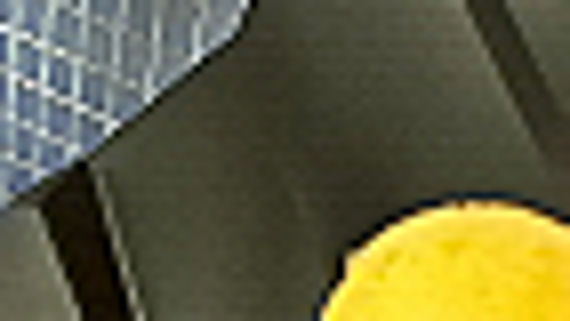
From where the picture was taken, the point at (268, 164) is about 408 mm away.
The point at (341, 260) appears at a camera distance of 338 mm.
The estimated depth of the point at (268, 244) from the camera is 407 mm.
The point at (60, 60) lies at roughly 856 mm from the camera.
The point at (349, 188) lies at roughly 330 mm from the camera.
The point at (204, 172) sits 443 mm from the camera.
